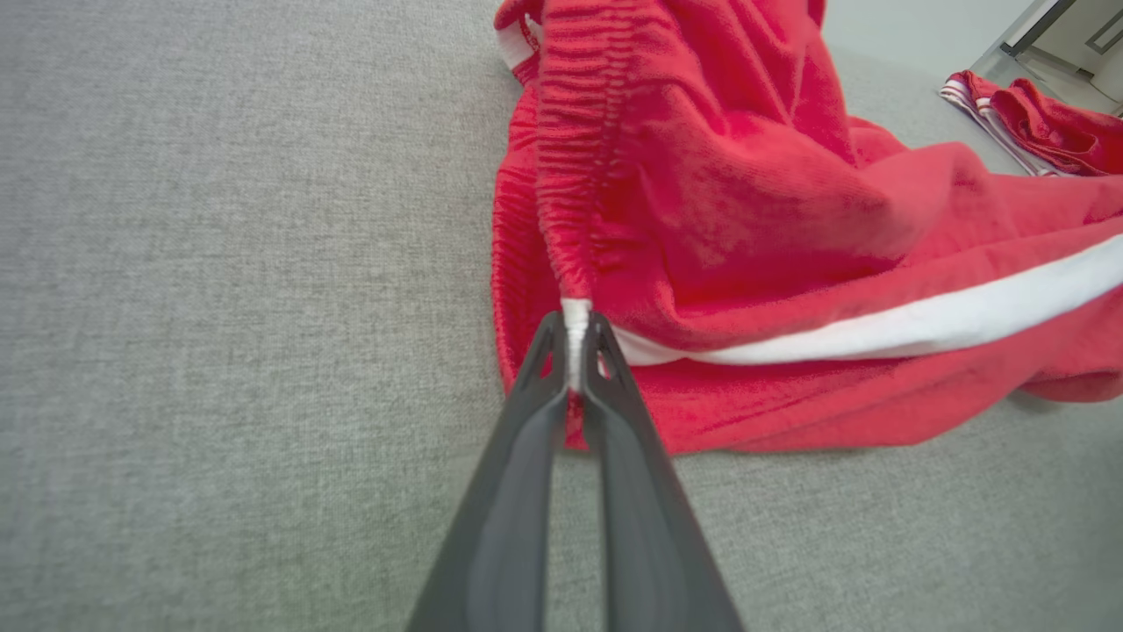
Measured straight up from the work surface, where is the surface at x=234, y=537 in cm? It's 0.0 cm up.
